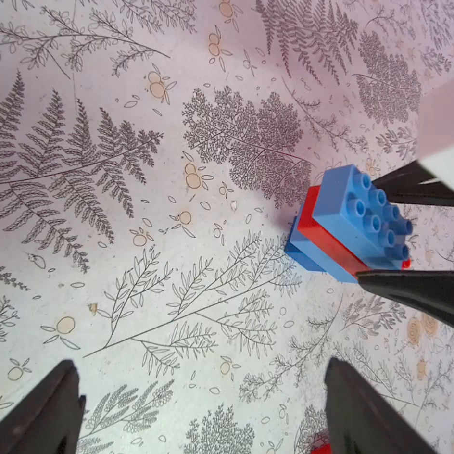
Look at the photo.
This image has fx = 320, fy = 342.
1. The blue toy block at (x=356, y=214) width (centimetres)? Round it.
4 centimeters
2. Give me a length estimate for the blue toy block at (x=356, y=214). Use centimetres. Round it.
7 centimeters
